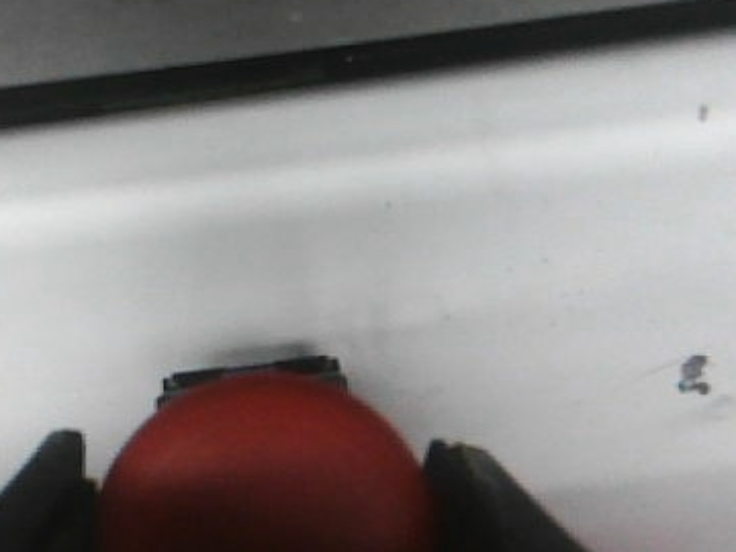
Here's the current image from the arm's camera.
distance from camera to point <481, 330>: 0.196 m
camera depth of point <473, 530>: 0.103 m
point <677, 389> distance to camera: 0.197 m
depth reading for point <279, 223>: 0.195 m
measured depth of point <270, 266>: 0.194 m
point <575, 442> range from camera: 0.194 m
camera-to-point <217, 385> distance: 0.112 m
